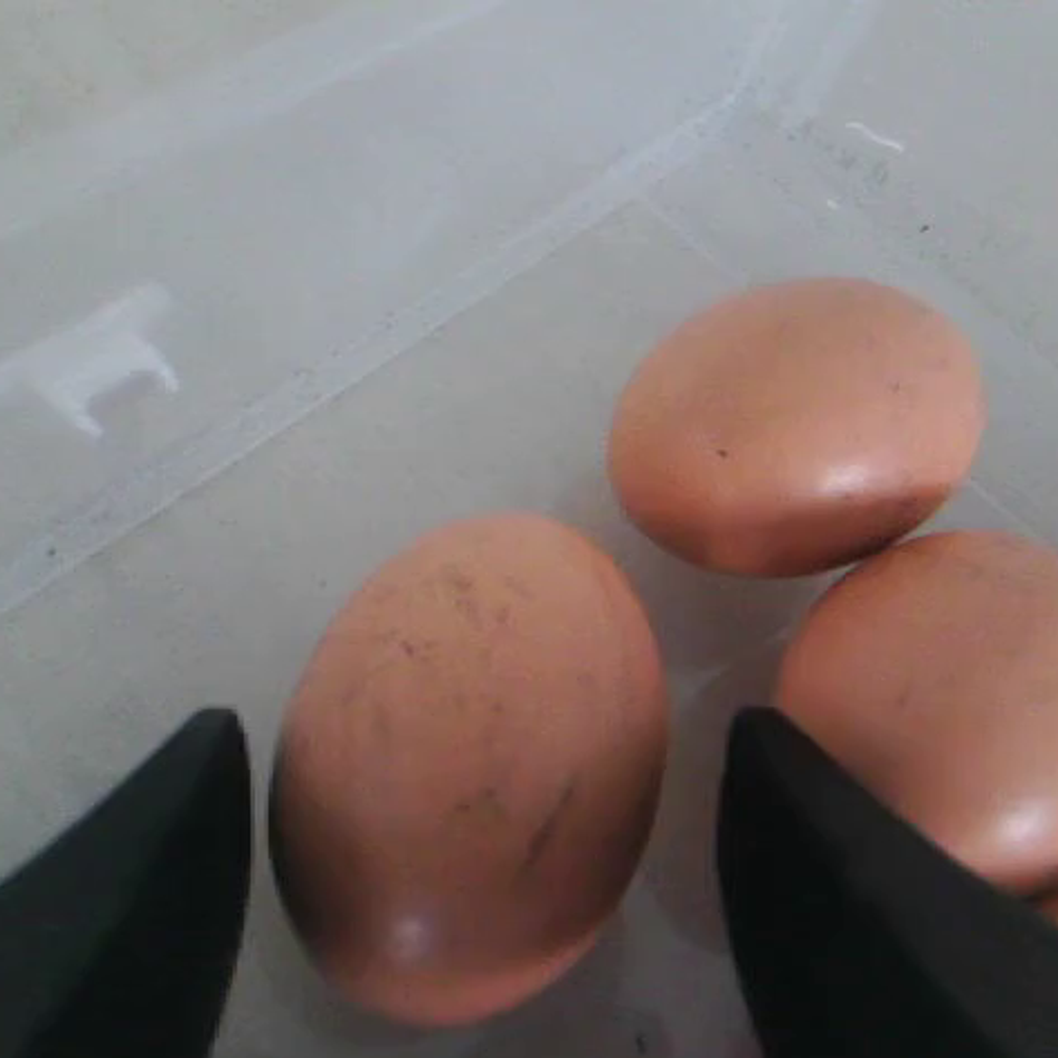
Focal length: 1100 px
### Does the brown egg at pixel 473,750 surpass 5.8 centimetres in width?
No.

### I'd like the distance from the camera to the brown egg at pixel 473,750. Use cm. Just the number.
10.2

